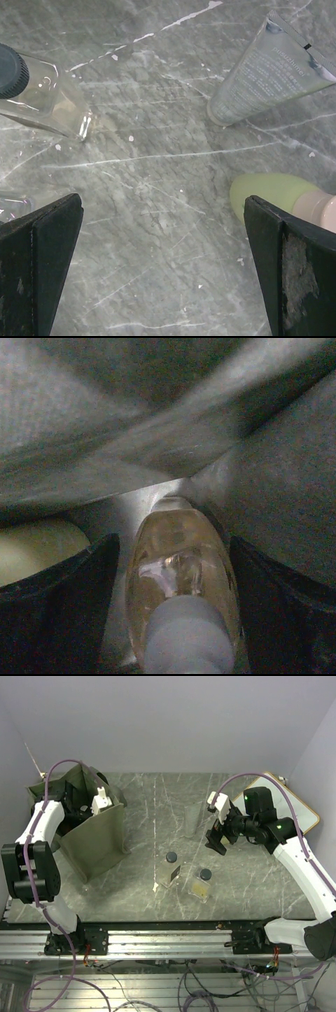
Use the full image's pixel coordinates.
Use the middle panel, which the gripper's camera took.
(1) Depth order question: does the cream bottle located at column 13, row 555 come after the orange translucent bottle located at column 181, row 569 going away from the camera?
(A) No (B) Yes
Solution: B
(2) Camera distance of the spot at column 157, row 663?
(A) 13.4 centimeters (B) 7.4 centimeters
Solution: B
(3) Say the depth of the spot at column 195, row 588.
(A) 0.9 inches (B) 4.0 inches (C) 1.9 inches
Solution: B
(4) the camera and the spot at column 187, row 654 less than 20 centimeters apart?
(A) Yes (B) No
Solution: A
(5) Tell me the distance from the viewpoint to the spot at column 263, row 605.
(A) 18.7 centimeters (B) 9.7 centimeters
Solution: B
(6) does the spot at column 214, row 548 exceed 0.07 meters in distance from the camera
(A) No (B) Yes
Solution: B
